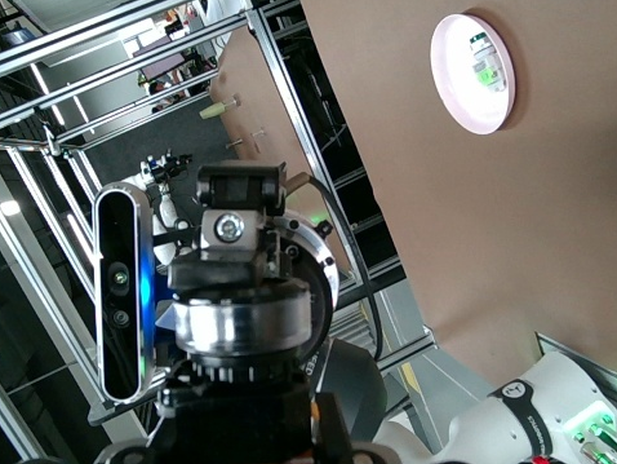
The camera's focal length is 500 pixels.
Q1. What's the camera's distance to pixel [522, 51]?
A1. about 658 millimeters

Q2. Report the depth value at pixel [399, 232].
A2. about 1369 millimeters

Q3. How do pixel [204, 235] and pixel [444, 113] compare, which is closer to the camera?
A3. pixel [204, 235]

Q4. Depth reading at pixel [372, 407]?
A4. about 323 millimeters

